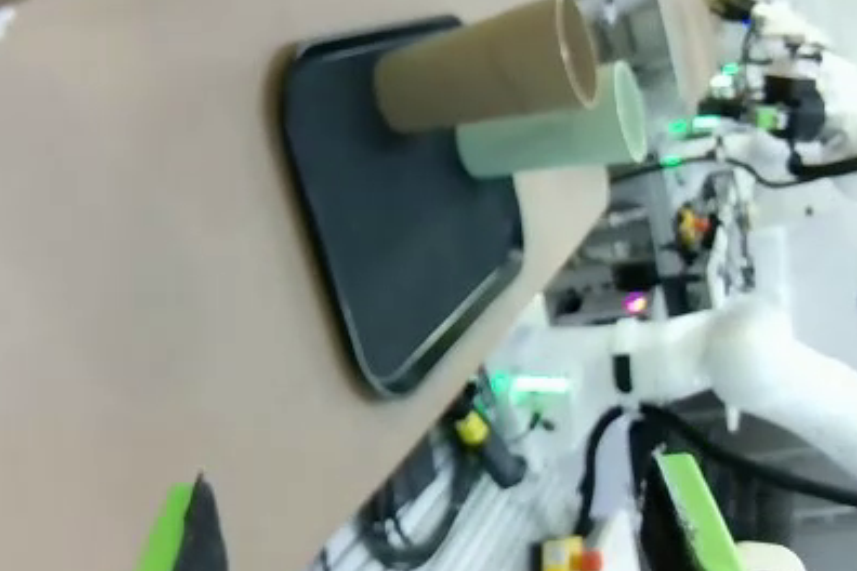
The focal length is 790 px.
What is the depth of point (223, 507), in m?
0.410
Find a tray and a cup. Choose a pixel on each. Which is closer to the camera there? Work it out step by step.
Tray: at (414, 238), depth ≈ 62.6 cm
Cup: at (516, 63), depth ≈ 53.4 cm
Depths: 53.4 < 62.6
Answer: cup
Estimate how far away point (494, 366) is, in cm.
105.0
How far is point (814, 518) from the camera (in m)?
3.352
